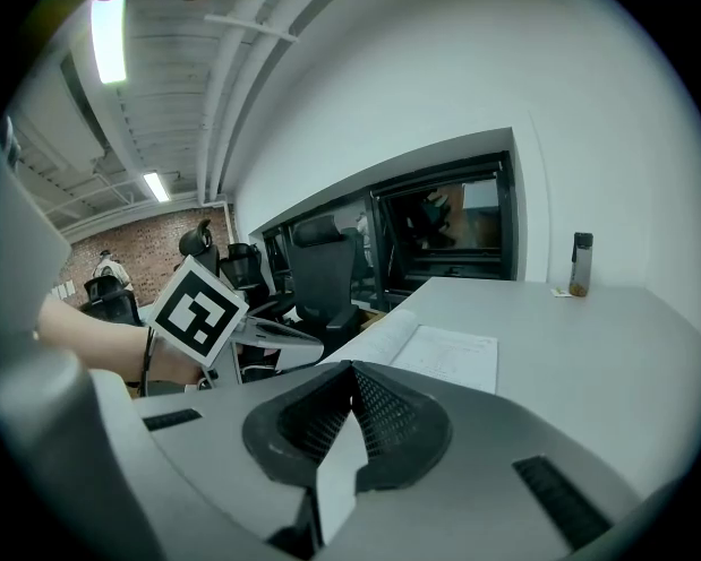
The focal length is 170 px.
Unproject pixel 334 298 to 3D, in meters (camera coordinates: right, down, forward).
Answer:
(-0.100, 0.112, 1.082)

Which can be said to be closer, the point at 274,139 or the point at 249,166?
the point at 274,139

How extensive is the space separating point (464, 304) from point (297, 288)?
1.051 meters

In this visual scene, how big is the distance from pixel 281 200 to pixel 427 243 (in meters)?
1.525

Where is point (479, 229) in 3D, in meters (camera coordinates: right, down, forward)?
(1.062, -0.423, 1.185)

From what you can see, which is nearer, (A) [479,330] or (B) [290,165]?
(A) [479,330]

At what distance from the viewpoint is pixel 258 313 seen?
95.1cm

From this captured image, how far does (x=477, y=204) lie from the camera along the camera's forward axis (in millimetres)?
1082

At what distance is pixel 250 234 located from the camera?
2707 millimetres

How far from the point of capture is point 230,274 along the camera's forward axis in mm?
1586

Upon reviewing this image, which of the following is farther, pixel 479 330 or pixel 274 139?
pixel 274 139

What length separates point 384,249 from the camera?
134.3cm

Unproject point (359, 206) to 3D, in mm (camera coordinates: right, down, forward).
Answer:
(80, -658, 1447)

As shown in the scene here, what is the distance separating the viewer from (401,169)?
905 mm

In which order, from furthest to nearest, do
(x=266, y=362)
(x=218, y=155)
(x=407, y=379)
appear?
1. (x=218, y=155)
2. (x=266, y=362)
3. (x=407, y=379)

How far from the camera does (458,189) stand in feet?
3.768

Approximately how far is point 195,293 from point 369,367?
0.466ft

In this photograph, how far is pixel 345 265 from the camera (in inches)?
40.35

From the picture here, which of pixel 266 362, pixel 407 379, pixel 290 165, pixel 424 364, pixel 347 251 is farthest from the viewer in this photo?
pixel 290 165

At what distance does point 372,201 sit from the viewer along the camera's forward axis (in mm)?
1214

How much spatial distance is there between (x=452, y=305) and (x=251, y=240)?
324.2cm

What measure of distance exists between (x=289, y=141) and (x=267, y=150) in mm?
566

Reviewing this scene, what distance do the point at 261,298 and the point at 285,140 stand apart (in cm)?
157.1
